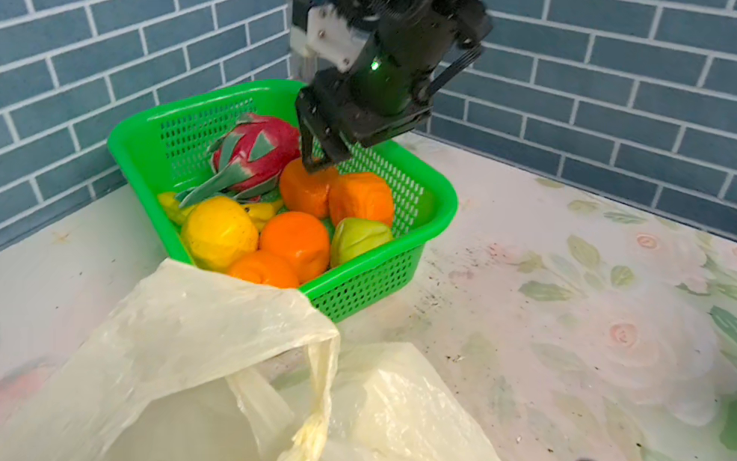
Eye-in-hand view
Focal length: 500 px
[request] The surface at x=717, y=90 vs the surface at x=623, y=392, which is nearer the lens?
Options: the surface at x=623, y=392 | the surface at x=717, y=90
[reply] the surface at x=623, y=392
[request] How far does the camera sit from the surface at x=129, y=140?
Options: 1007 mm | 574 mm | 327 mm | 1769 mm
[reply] 574 mm
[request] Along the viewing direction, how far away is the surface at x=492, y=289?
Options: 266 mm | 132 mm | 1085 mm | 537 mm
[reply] 537 mm
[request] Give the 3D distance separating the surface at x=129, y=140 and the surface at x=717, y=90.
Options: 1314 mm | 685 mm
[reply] 685 mm
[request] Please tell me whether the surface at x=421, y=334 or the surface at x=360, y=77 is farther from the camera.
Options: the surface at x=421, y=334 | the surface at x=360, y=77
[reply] the surface at x=421, y=334
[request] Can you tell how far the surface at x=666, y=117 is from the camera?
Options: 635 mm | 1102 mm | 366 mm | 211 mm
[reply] 635 mm
